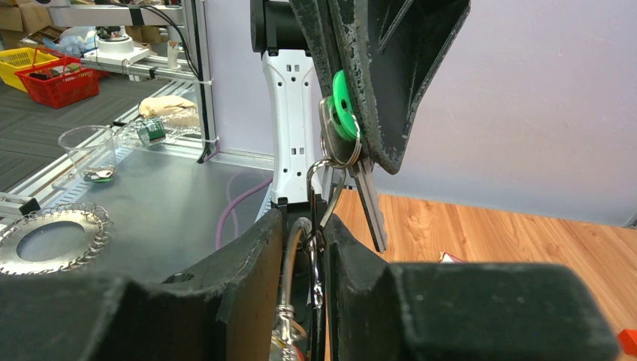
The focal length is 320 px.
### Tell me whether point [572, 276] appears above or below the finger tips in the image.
Below.

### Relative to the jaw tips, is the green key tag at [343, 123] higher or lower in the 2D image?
Higher.

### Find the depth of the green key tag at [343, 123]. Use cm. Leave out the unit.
9.7

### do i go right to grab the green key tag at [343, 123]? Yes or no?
Yes.

